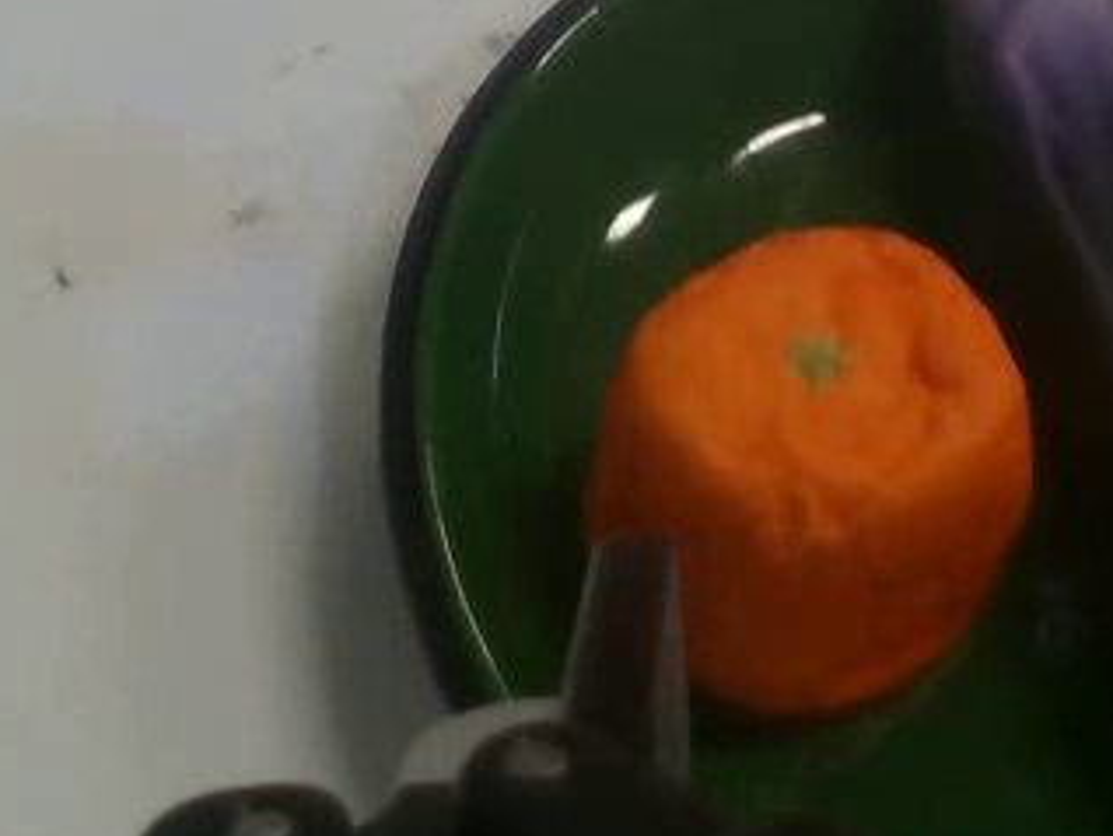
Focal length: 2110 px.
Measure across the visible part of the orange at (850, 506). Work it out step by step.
Actual size ≈ 6.8 cm
Endpoints: (689, 282), (953, 648)
Size in pixels = √((953 − 689)² + (648 − 282)²) = 451 px
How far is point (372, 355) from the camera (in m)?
0.33
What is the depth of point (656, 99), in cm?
35.3
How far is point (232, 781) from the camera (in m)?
0.29
